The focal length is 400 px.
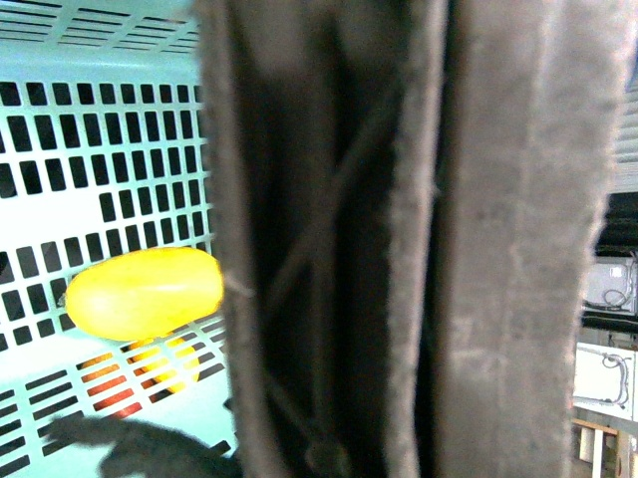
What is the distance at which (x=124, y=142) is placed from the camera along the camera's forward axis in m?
0.275

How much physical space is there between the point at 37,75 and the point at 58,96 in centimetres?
1.7

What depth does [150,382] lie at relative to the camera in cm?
27.5

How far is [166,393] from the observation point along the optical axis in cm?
26.7

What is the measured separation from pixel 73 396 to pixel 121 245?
10.6 cm

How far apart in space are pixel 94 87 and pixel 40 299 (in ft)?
0.476

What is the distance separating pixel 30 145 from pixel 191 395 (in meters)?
0.187

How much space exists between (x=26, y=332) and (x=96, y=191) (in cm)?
10.4

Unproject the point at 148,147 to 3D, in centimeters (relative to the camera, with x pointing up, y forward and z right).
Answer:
(7.0, 28.7, -12.4)

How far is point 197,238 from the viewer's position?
0.333 metres

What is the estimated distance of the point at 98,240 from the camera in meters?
0.281

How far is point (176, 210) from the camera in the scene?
1.027 ft

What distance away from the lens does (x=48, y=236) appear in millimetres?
259

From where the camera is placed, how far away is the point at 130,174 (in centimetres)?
28.3

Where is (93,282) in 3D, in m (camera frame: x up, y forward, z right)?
(-0.025, 0.260, -0.148)

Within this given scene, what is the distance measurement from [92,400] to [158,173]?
0.163 meters

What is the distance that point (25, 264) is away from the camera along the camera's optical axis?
0.839 feet

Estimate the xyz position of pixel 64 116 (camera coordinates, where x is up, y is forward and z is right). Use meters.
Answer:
(0.081, 0.248, -0.160)
